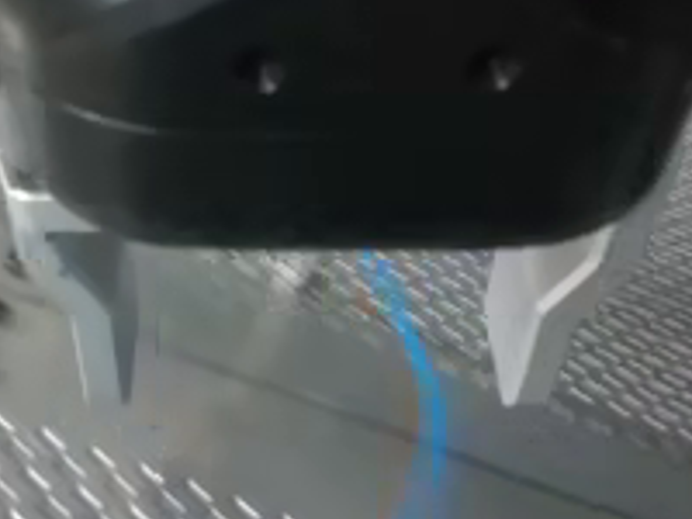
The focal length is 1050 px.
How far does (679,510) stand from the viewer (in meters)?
0.512

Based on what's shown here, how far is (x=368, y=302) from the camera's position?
53.4 cm

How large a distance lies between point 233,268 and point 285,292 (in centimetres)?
2.8

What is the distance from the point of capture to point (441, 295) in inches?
22.19

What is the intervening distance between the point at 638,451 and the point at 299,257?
0.628ft

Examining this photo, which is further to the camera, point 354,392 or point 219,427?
point 354,392

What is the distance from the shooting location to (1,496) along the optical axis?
1.200 ft

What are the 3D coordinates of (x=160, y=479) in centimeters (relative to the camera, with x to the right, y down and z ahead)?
(-7.2, 8.5, 40.0)

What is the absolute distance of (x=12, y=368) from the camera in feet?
1.344

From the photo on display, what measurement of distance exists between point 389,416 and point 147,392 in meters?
0.114

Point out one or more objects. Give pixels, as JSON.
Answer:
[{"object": "cable", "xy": [427, 458]}]

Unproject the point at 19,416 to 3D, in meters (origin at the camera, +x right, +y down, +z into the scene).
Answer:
(-0.126, 0.061, 0.394)

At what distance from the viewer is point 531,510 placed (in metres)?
0.471

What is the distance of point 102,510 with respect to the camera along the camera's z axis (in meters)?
0.379

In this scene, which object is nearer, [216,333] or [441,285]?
[216,333]

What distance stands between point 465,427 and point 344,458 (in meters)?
0.073

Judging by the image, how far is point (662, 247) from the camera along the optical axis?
696mm

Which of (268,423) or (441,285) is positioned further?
(441,285)
